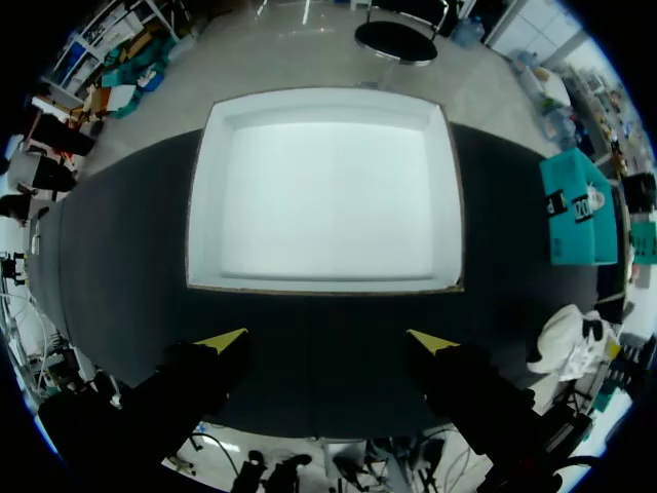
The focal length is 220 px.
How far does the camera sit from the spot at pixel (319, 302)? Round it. The spot at pixel (319, 302) sits about 14 in away.
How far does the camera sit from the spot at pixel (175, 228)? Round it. The spot at pixel (175, 228) sits about 14 in away.
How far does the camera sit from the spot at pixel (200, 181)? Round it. The spot at pixel (200, 181) sits about 10 in away.
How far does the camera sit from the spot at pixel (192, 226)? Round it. The spot at pixel (192, 226) sits about 10 in away.
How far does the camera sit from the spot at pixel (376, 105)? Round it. The spot at pixel (376, 105) sits about 11 in away.
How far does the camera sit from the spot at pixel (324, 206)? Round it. The spot at pixel (324, 206) sits about 14 in away.
